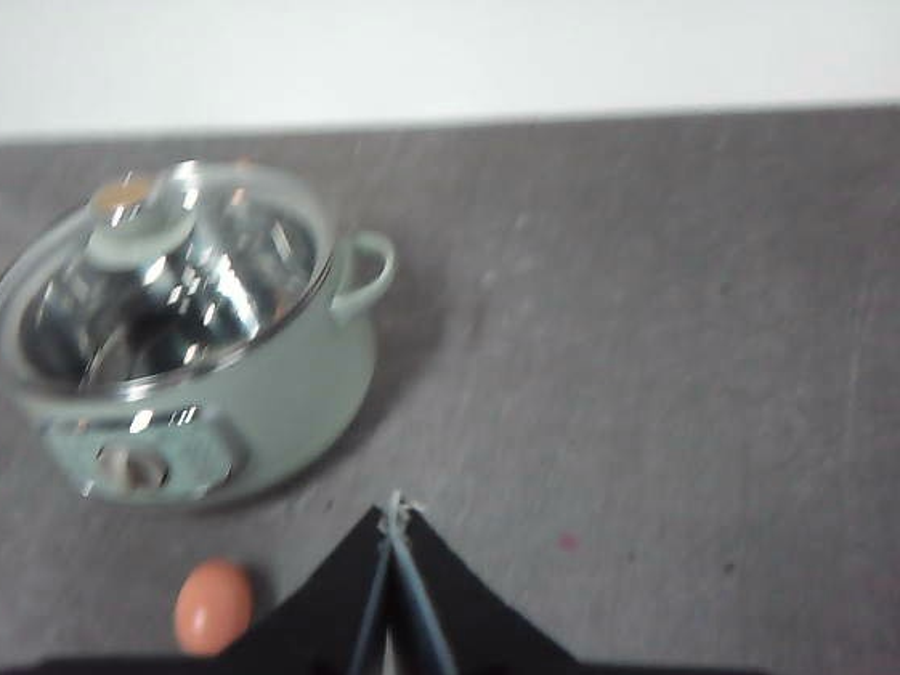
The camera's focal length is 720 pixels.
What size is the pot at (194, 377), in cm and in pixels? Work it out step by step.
Actual size: about 22.8 cm
Opposite edges: (51, 453), (330, 221)
Size in the image = sqrt((330 - 51)^2 + (453 - 221)^2) = 363 px
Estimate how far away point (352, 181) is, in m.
0.762
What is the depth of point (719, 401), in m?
0.486
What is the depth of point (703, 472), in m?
0.454
